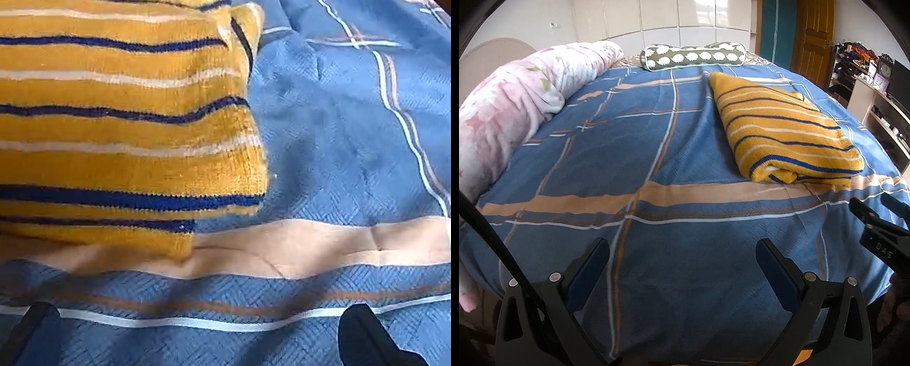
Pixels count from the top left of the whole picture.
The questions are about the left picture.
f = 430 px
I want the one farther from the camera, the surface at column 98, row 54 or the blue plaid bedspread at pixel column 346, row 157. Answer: The blue plaid bedspread at pixel column 346, row 157 lies farther out.
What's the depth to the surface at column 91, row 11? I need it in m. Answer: Its depth is about 0.199 m.
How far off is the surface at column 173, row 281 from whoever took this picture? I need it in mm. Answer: 155 mm or so.
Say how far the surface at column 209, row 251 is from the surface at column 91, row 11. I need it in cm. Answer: It comes to 13.3 cm.
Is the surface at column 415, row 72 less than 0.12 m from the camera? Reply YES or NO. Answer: NO
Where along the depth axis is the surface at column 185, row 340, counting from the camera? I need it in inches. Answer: It's 5.5 in away.
